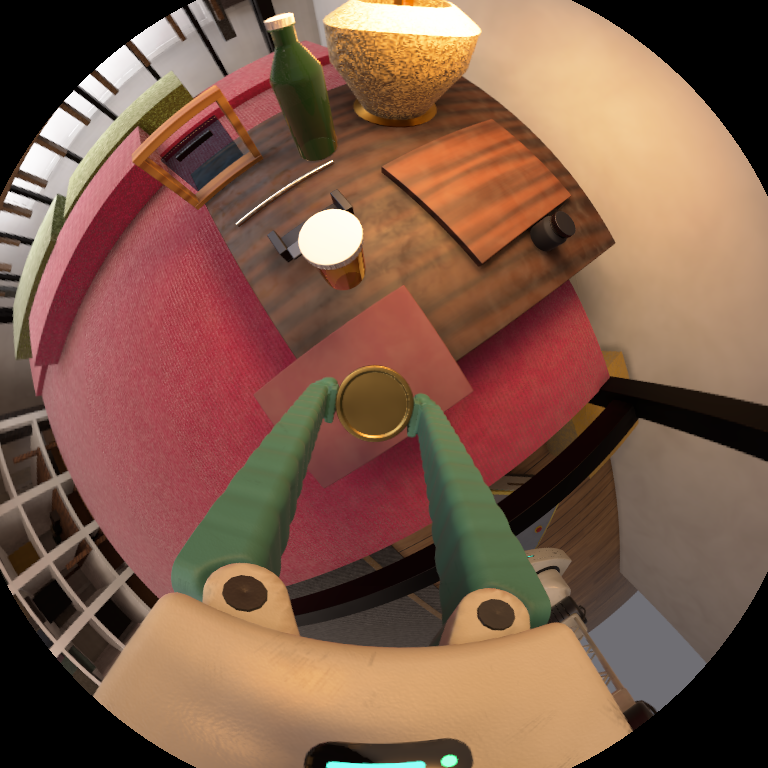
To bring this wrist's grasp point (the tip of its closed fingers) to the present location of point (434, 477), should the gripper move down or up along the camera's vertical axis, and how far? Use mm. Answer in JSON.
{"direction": "down", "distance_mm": 28}

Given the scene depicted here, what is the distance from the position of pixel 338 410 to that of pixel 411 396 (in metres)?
0.076

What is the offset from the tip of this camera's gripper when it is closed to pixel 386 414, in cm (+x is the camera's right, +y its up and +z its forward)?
(1.5, -0.5, -3.8)

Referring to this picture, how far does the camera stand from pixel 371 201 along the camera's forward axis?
37.9cm

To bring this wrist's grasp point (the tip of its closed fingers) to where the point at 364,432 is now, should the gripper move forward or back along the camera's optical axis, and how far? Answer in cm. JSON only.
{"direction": "back", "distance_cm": 3.6}

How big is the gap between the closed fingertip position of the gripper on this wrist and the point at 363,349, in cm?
11.4

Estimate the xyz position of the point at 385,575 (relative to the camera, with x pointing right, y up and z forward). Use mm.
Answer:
(4, -483, 525)

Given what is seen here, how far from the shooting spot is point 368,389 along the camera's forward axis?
25.9cm

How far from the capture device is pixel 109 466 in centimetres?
56.8

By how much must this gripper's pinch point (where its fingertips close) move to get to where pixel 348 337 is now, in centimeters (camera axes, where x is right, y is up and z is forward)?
(-4.1, 9.6, 7.8)

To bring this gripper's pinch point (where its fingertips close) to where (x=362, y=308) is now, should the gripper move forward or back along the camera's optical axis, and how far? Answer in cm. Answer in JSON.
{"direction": "forward", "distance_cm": 10.2}

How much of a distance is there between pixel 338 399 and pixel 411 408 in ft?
0.246

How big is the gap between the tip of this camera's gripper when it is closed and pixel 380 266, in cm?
24.0

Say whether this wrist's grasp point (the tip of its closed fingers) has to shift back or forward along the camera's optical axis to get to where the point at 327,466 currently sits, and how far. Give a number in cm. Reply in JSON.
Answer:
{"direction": "forward", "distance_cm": 10.3}

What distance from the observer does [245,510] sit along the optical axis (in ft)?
0.208

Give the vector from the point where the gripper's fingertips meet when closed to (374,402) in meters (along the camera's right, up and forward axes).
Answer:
(0.003, 0.007, -0.040)

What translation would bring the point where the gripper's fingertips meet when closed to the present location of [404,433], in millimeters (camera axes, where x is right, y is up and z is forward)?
(45, -52, 98)

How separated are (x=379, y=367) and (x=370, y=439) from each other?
0.075 metres

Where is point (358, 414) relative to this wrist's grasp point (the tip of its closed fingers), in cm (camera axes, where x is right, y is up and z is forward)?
(-1.4, -0.5, -3.9)

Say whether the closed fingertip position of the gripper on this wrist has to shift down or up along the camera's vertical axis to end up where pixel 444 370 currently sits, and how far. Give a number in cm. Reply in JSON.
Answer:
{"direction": "up", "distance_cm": 4.7}
